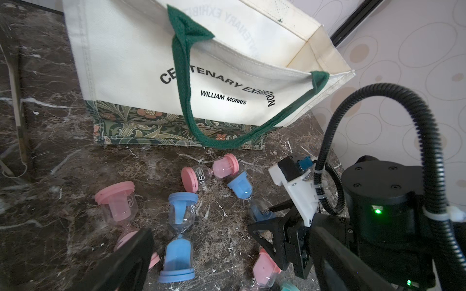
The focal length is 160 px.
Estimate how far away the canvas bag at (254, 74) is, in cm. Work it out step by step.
Physical span ~ 34.2 cm
Edges: (78, 74), (353, 74)
Span in the image = 353 - 78 = 275 px
Depth = focal length * physical span / span in the image = 160 * 34.2 / 275 = 19.9 cm
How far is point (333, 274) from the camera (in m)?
0.08
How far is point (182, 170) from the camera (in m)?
0.27
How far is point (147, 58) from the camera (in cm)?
17.1
